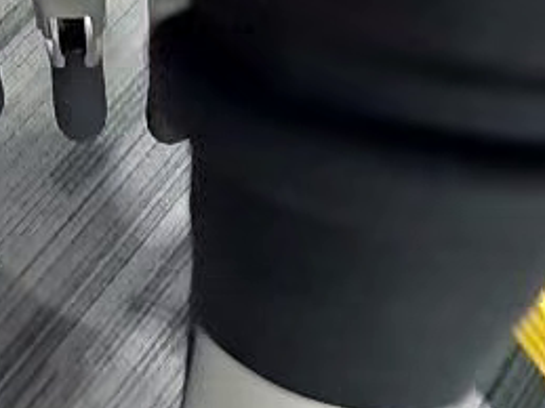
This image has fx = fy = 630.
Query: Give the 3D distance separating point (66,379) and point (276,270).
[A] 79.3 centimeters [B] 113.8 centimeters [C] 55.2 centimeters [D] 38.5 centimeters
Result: C
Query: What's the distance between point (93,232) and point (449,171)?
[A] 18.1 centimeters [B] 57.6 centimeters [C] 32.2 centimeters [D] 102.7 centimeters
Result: B
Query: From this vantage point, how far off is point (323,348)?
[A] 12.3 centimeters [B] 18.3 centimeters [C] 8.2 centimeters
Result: C
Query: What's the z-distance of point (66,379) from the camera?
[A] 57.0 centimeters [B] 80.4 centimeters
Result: A
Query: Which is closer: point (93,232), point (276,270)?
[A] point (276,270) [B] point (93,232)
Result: A
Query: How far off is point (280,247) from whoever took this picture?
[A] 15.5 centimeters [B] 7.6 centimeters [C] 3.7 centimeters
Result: B
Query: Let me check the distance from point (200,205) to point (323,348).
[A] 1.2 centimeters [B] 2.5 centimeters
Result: B
